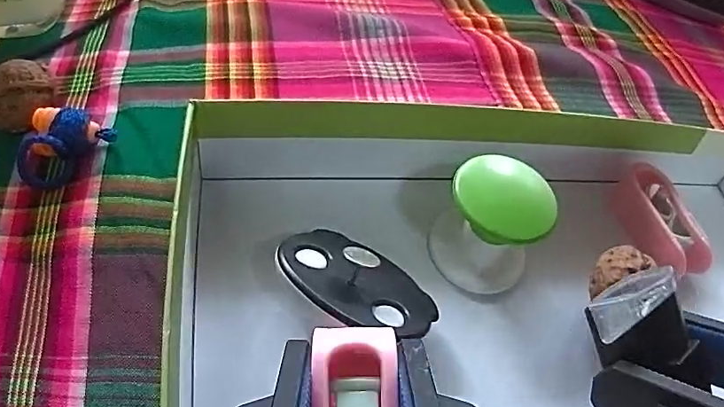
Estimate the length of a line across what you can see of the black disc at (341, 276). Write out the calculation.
Actual span ≈ 4.6 cm
Edges: (284, 239), (427, 331)
Apparent span = √((427 - 284)² + (331 - 239)²) = 170 px
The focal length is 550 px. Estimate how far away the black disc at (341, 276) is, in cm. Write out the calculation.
Depth = focal length · actual span / apparent span = 550 · 4.6 / 170 = 14.9 cm
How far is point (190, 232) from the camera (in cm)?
15.2
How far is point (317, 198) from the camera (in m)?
0.18
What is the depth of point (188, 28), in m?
0.24
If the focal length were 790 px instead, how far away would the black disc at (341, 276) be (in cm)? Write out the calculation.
Depth = focal length · actual span / apparent span = 790 · 4.6 / 170 = 21.4 cm
